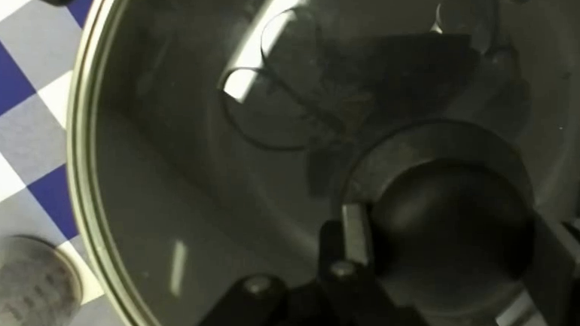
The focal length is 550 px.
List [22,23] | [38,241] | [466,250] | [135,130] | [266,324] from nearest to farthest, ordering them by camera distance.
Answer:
[266,324] < [466,250] < [135,130] < [22,23] < [38,241]

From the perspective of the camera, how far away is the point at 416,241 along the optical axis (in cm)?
14.7

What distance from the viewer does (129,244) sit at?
206 mm

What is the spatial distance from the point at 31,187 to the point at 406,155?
0.268m

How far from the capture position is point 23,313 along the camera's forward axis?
11.98 inches

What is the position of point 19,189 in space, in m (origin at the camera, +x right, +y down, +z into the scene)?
(-0.161, 0.016, 0.349)

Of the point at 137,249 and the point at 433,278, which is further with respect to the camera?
the point at 137,249

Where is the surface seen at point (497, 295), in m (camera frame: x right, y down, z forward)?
(0.059, 0.037, 0.150)

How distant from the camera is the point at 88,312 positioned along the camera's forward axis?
0.371m

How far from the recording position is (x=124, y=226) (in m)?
0.206

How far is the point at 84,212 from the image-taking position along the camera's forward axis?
20.3 centimetres

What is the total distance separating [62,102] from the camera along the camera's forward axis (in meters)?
0.328

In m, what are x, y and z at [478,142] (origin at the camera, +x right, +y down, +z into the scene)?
(0.056, -0.006, 0.161)

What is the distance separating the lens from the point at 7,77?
1.079 feet

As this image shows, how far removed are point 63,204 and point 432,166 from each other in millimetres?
264

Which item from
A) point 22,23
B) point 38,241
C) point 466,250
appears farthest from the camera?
point 38,241

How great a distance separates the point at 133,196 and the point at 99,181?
0.043 ft

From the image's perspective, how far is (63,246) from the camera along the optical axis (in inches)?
14.04

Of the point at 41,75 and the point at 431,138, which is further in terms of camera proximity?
the point at 41,75

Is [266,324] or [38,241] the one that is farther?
[38,241]

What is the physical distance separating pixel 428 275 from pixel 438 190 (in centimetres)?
2.3

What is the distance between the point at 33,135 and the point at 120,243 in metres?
0.165

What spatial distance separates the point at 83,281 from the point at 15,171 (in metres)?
0.079
